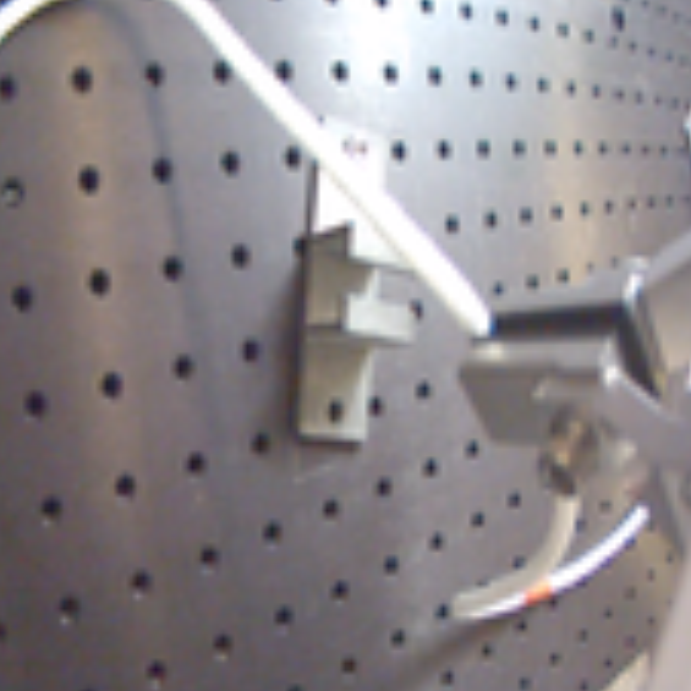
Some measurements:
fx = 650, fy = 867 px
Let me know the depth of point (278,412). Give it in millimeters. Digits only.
222
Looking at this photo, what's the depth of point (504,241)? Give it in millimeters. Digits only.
286
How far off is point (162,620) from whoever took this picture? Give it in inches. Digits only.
7.8
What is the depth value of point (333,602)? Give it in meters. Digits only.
0.233
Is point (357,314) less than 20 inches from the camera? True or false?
true
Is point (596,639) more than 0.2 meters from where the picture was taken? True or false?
true
